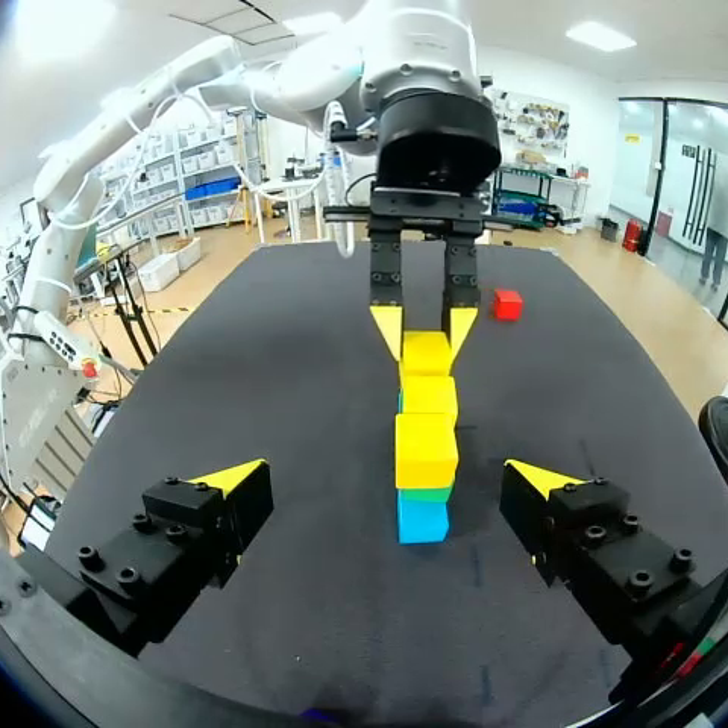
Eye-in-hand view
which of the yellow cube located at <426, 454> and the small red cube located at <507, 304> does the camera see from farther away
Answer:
the small red cube
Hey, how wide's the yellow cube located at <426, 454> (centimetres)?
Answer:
2.9 cm
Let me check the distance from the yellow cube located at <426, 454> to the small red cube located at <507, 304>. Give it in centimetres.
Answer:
30.6 cm
